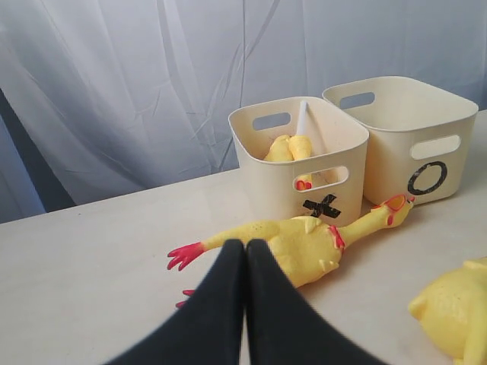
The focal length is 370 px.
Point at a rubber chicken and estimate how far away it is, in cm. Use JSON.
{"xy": [307, 246], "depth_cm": 47.8}
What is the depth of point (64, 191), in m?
1.031
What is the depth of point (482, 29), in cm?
90.7
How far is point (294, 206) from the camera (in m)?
0.523
